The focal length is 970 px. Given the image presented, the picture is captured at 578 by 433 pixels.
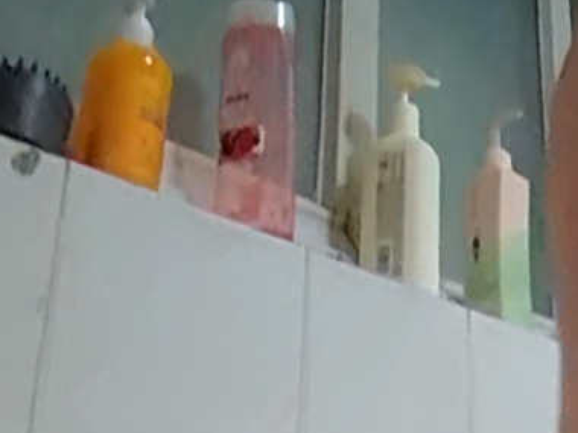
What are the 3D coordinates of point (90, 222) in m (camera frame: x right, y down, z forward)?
(-0.119, 0.004, 0.590)

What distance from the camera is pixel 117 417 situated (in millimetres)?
578

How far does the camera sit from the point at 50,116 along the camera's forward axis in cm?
64.8

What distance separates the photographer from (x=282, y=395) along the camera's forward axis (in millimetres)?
671

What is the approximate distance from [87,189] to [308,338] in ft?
0.655

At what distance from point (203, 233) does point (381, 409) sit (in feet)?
0.670

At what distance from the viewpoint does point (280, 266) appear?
0.706 meters

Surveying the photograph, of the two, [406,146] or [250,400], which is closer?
[250,400]

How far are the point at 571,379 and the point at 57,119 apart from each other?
0.420m

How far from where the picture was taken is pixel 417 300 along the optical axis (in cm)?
85.2

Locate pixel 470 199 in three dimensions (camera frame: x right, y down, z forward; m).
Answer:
(0.189, -0.017, 1.002)

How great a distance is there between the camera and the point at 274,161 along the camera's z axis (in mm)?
762

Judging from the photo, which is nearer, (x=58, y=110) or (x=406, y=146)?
(x=58, y=110)

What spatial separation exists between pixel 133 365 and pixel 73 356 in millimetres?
48

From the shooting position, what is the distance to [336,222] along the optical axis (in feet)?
3.021

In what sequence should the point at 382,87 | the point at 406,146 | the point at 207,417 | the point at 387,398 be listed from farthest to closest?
the point at 382,87, the point at 406,146, the point at 387,398, the point at 207,417

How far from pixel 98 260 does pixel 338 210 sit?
381mm

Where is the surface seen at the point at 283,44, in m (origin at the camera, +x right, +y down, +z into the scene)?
(-0.004, -0.142, 0.802)

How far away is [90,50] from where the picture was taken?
28.52 inches

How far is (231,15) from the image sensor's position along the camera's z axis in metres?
0.816

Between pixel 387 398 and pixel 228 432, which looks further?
pixel 387 398

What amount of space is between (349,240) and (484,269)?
6.30 inches

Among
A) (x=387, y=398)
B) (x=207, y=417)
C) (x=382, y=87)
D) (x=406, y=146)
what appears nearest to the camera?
(x=207, y=417)
